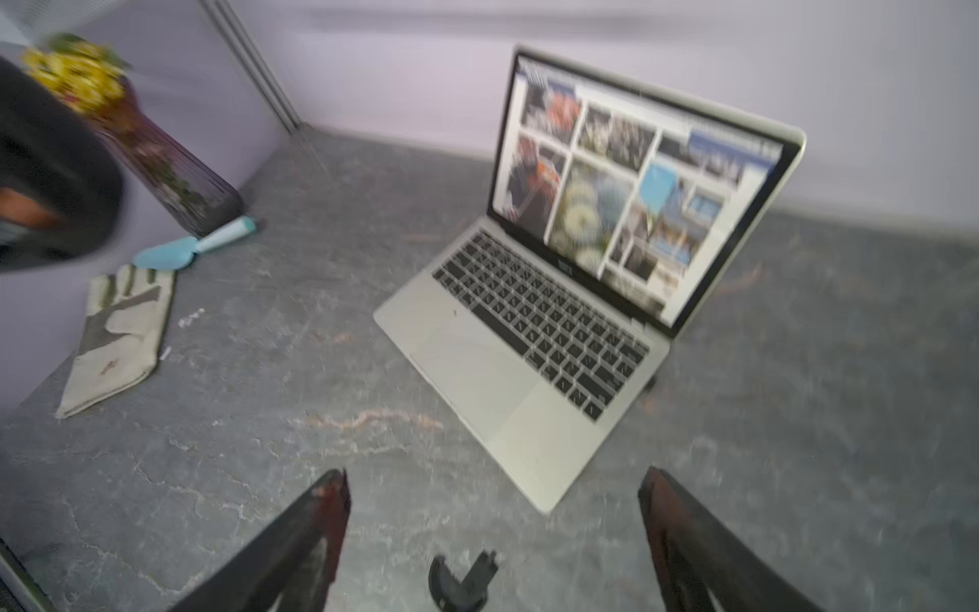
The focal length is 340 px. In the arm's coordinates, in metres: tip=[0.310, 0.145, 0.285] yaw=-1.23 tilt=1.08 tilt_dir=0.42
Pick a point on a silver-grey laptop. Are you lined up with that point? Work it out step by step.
Silver-grey laptop: pixel (478, 371)
Spot straight below the gripper: (538, 535)
Gap right in the picture ≈ -0.058 m
Gap up in the picture ≈ 0.149 m
Picture right, in the arm's axes = (cos(yaw), sin(yaw)) = (cos(-1.23), sin(-1.23)) = (0.334, -0.942)
Picture up, in the arm's axes = (-sin(yaw), cos(yaw)) = (0.942, 0.334)
Move = gap right * picture right + gap up * picture up = -0.058 * (0.334, -0.942) + 0.149 * (0.942, 0.334) = (0.121, 0.104) m
Target = tip + move = (0.310, 0.145) + (0.121, 0.104) = (0.431, 0.249) m
Length of the move = sqrt(0.121^2 + 0.104^2) = 0.160 m
Lined up (within 0.02 m)? 0.160 >= 0.02, so no
